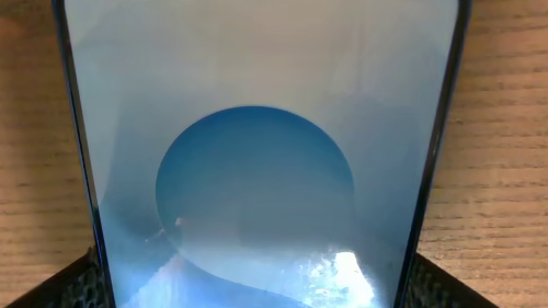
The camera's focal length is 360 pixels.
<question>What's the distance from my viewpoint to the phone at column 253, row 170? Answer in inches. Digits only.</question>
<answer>3.0</answer>
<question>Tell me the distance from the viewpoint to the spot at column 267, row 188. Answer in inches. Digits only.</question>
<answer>3.1</answer>
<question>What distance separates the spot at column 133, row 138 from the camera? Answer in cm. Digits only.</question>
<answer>7.2</answer>
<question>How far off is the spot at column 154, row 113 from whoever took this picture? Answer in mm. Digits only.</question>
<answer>70</answer>
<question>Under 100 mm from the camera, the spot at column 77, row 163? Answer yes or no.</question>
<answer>Yes.</answer>
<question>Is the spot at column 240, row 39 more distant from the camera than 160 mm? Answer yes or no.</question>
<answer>No.</answer>
